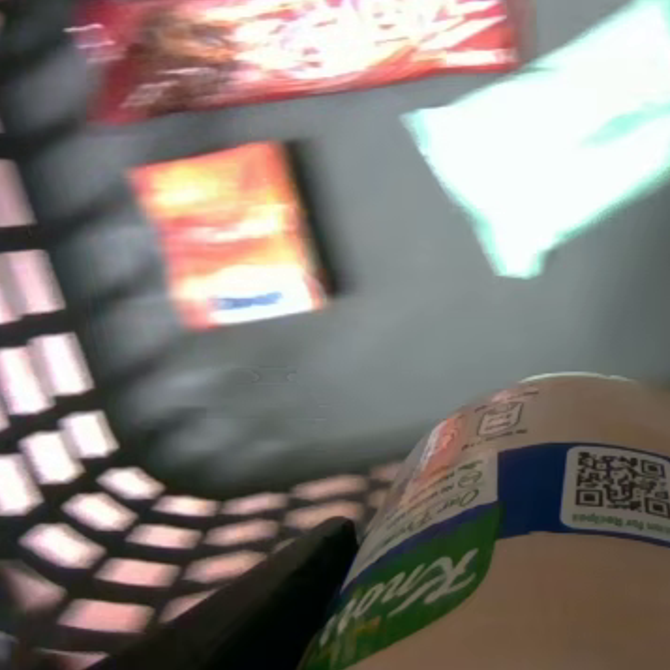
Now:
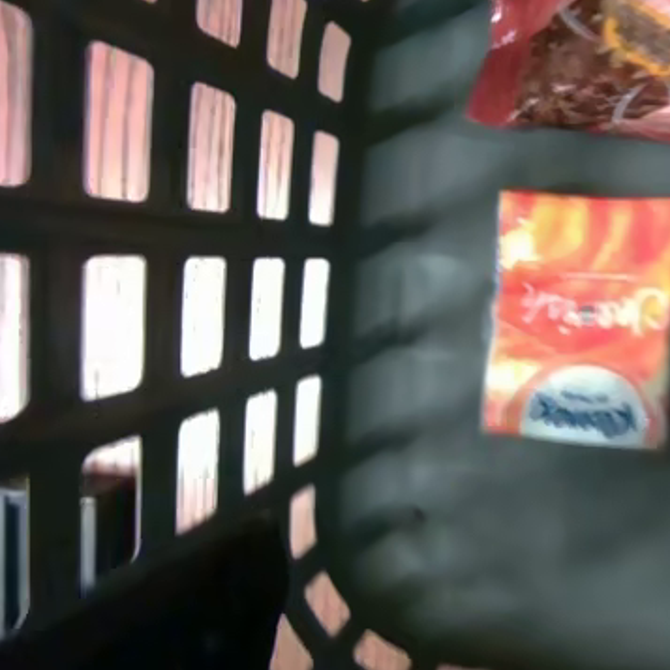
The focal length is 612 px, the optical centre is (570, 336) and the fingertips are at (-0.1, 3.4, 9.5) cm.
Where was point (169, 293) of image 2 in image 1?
out of view
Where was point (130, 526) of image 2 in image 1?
out of view
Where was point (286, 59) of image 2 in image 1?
out of view
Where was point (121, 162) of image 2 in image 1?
out of view
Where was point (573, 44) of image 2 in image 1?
[159, 50]
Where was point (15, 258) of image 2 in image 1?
out of view
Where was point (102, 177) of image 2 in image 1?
out of view
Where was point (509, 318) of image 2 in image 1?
[176, 251]
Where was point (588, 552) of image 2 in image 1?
[317, 390]
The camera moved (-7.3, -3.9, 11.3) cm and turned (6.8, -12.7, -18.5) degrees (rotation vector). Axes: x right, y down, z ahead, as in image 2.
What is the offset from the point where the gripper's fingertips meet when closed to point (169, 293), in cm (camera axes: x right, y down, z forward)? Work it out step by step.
Same point in image 1: out of view, so can't triangulate
Depth by eye ~ 12.1 cm
Right of the camera = (x - centre x) * depth / focal length = (169 - 570) * 12.1 / 612 = -7.9 cm
Down from the camera = (y - centre y) * depth / focal length = (293 - 336) * 12.1 / 612 = -0.9 cm
Offset = (right, down, depth) - fingertips = (-7.9, -0.9, 12.1) - (-0.1, 3.4, 9.5) = (-7.8, -4.3, 2.6) cm
Is that point where the fingertips would close? no
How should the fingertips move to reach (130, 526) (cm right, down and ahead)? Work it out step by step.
Same point in image 1: out of view, so can't triangulate
Depth by eye ~ 11.8 cm
Right of the camera = (x - centre x) * depth / focal length = (130 - 570) * 11.8 / 612 = -8.5 cm
Down from the camera = (y - centre y) * depth / focal length = (526 - 336) * 11.8 / 612 = 3.7 cm
Offset = (right, down, depth) - fingertips = (-8.5, 3.7, 11.8) - (-0.1, 3.4, 9.5) = (-8.4, 0.3, 2.3) cm
Is that point where the fingertips would close? no
